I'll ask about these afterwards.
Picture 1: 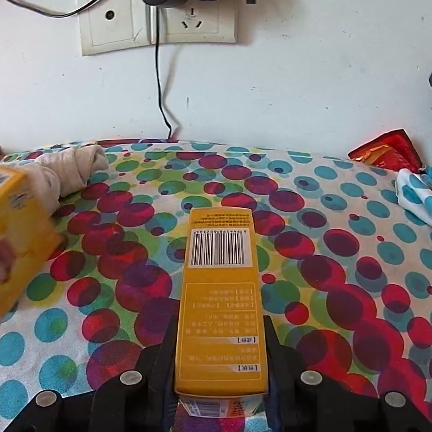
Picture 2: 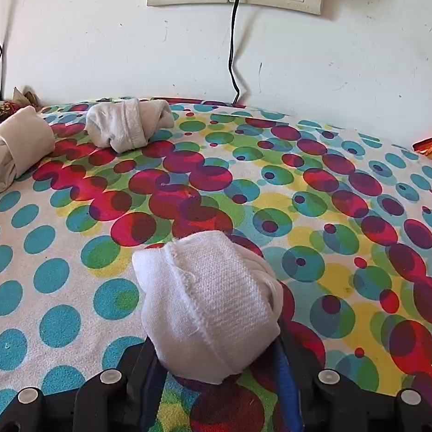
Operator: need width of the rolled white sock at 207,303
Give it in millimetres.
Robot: about 47 millimetres
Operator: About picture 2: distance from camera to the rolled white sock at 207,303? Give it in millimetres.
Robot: about 85 millimetres
